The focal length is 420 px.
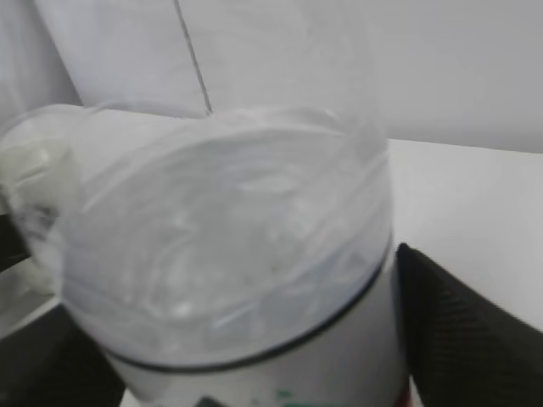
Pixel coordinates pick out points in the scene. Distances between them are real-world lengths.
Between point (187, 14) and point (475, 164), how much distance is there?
0.323m

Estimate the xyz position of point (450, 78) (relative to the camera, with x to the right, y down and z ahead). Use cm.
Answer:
(13.3, -8.2, 31.5)

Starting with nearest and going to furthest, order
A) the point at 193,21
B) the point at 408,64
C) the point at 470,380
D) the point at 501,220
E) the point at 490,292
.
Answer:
the point at 470,380, the point at 490,292, the point at 501,220, the point at 408,64, the point at 193,21

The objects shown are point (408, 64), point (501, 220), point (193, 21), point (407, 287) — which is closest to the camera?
point (407, 287)

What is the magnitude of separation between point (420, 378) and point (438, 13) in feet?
0.894

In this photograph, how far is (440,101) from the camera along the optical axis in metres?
0.329

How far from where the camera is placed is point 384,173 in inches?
12.40

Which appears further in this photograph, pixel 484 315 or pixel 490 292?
pixel 490 292

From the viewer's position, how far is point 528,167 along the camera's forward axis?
279mm

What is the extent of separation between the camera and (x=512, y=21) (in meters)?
0.271

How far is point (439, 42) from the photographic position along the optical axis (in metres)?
0.305

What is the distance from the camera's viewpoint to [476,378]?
0.243 ft

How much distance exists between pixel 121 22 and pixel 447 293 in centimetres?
54.3

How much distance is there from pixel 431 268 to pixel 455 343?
0.017 metres

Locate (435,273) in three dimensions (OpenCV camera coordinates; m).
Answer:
(0.035, 0.019, 0.091)

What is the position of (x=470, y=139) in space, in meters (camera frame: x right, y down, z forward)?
(0.156, -0.039, 0.333)

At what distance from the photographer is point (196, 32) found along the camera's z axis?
45.2cm

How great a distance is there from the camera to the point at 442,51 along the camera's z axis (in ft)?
1.007

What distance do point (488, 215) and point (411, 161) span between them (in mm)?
82

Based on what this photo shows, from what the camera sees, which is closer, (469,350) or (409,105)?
(469,350)

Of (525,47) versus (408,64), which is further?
(408,64)

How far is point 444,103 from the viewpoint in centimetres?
32.9

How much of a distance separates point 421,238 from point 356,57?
17.2 centimetres
